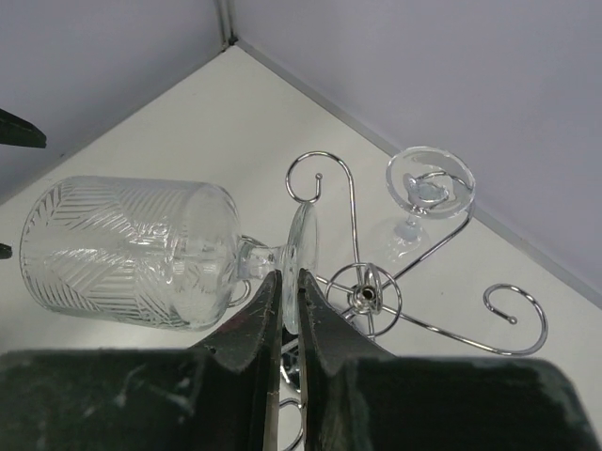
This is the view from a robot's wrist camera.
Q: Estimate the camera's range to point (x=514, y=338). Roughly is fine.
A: 586 mm
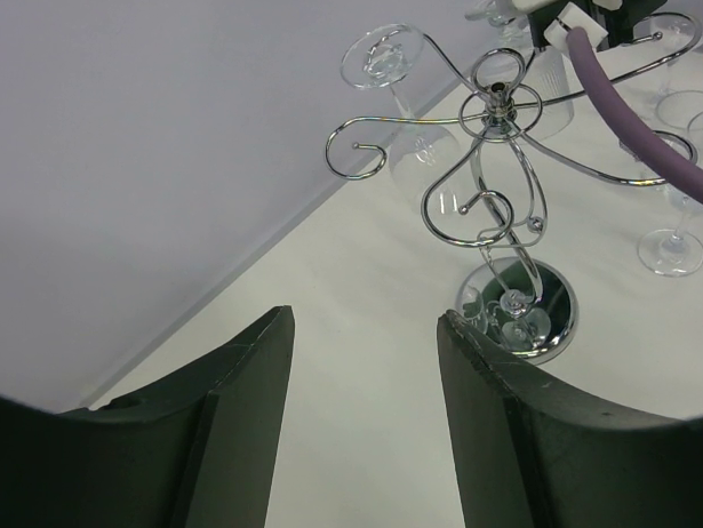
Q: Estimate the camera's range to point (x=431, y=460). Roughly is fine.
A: 499 mm
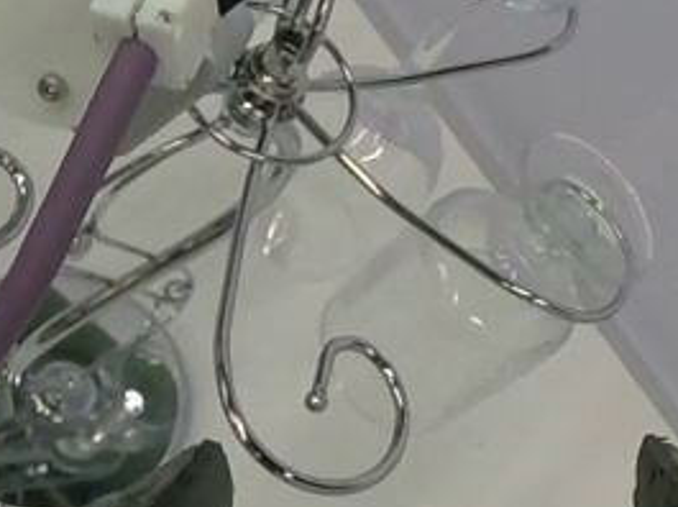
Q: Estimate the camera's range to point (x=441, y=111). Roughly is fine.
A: 793 mm
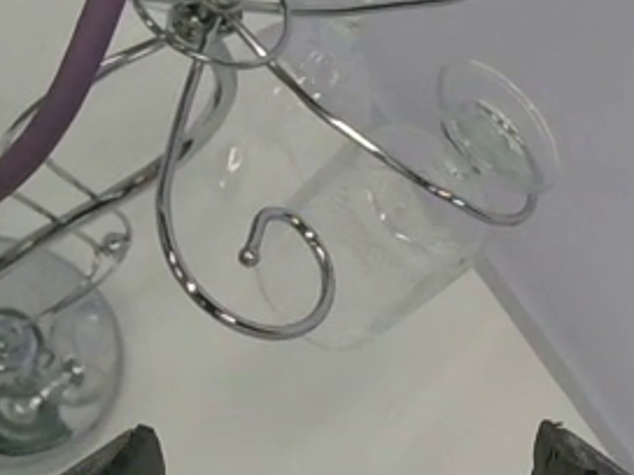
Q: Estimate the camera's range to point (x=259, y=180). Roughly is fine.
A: 698 mm
